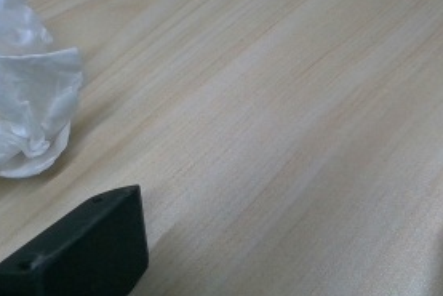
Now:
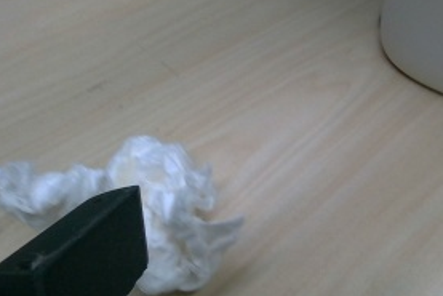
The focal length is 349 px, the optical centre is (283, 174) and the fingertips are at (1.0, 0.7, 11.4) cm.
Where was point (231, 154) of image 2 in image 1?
[109, 16]
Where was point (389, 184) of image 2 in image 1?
[321, 35]
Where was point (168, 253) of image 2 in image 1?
out of view
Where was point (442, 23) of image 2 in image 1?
out of view
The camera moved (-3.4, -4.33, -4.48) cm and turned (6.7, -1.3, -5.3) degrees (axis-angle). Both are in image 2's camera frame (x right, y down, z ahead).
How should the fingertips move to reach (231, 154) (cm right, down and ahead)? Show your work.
In image 1: (109, 16)
Lens distortion: small
Corrected for the turn = (109, 16) rotated by (-6.7, 1.3, 5.3) degrees = (139, 50)
Shift in y = 50 - 154 = -104 px
Pixels from centre = 50 - 174 = -124 px
Depth = (focal length × move down - pixels from centre × move ahead) / shift = (349 × (-4.33) - (-124) × (-4.48)) / (-104) = (-1511.17 - 555.52) / (-104) = -2066.69 / (-104) = 19.9 cm
Right of the camera = (x - centre x) × depth / focal length = (231 - 283) × 19.9 / 349 = -3.0 cm
Down from the camera = (y - centre y) × depth / focal length = (154 - 174) × 19.9 / 349 = -1.1 cm
Offset = (right, down, depth) - fingertips = (-3.0, -1.1, 19.9) - (1.0, 0.7, 11.4) = (-4.0, -1.8, 8.5) cm
If I closed now, would that point be between the fingertips? no
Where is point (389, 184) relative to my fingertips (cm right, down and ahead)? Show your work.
In image 1: (321, 35)
Lens distortion: small
Corrected for the turn = (321, 35) rotated by (-6.7, 1.3, 5.3) degrees = (338, 84)
Shift in y = 84 - 184 = -100 px
Pixels from centre = 84 - 174 = -90 px
Depth = (focal length × move down - pixels from centre × move ahead) / shift = (349 × (-4.33) - (-90) × (-4.48)) / (-100) = (-1511.17 - 403.2) / (-100) = -1914.37 / (-100) = 19.1 cm
Right of the camera = (x - centre x) × depth / focal length = (389 - 283) × 19.1 / 349 = 5.8 cm
Down from the camera = (y - centre y) × depth / focal length = (184 - 174) × 19.1 / 349 = 0.5 cm
Offset = (right, down, depth) - fingertips = (5.8, 0.5, 19.1) - (1.0, 0.7, 11.4) = (4.8, -0.2, 7.7) cm
If I closed now, would that point be between the fingertips? no
